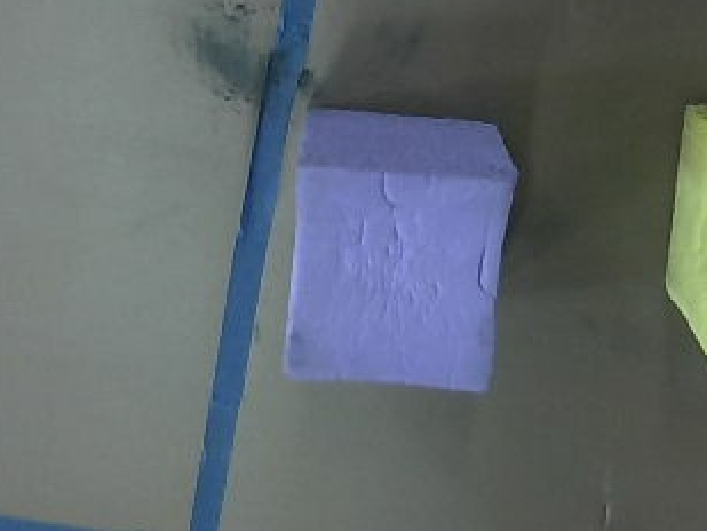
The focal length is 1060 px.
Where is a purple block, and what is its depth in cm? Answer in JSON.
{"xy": [403, 200], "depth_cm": 27.2}
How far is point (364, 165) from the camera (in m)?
0.272
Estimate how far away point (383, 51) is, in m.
0.319
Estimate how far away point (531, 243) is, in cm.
34.0
